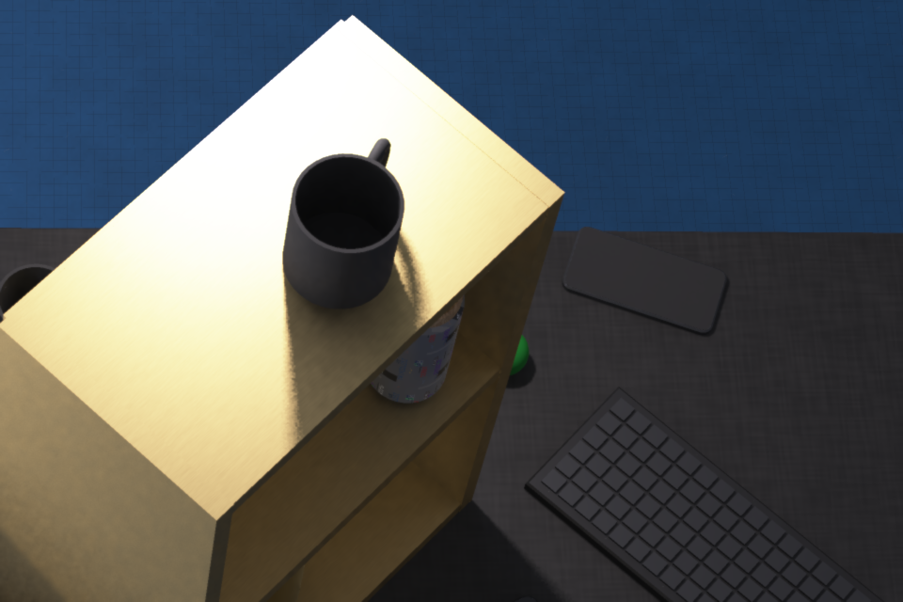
Please report the distance between the lens and the mug located at (343, 229). A rough figure will do. -> 8 feet
Depth of the spot at pixel (466, 194) from the viewer? A rough figure will do. -> 8 feet
What's the 3D distance the spot at pixel (657, 553) to the spot at pixel (441, 261)? A rough figure will do. -> 2 feet
